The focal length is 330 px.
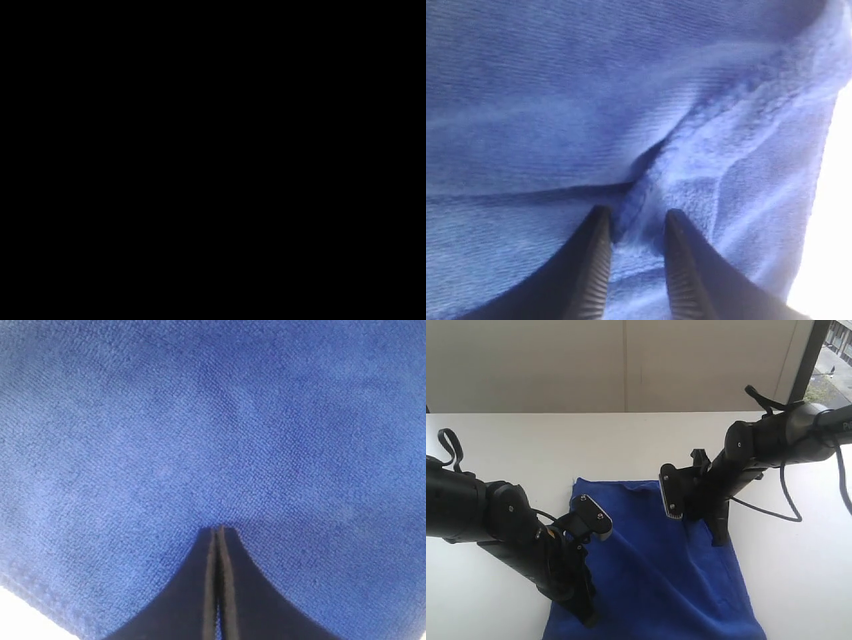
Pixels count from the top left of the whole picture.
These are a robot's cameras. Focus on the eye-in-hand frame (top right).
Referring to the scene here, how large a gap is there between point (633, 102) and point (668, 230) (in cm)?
4.2

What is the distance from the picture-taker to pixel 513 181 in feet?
0.320

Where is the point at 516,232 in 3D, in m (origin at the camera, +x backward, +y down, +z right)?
(-0.103, 0.027, -0.038)

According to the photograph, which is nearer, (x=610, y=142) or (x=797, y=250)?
(x=610, y=142)

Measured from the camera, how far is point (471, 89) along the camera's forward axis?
8.9cm

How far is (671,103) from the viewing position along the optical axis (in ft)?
0.348

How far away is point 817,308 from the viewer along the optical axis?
19.2 centimetres

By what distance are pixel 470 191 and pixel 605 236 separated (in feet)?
0.134

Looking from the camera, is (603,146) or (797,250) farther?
(797,250)

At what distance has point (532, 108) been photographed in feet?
0.315

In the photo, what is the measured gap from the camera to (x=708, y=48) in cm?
11.2

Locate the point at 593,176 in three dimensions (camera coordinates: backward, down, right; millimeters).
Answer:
(-105, 10, -15)

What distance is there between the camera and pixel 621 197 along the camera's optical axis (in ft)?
0.374

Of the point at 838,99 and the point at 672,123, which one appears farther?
the point at 838,99

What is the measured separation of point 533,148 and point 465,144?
1.8 cm

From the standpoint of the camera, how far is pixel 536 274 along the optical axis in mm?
74
